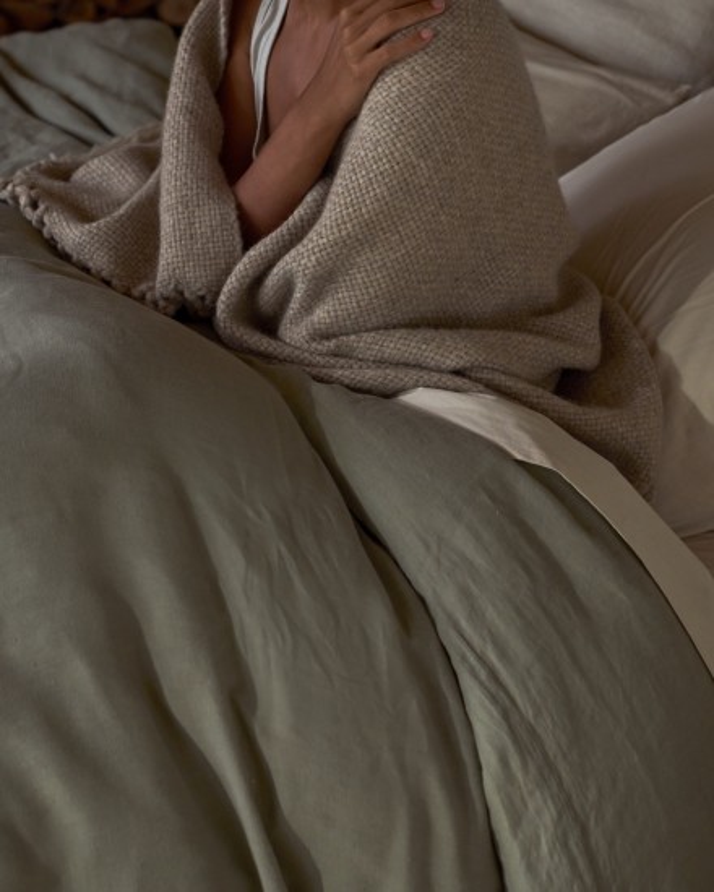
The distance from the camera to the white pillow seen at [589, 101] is 271.5 centimeters.
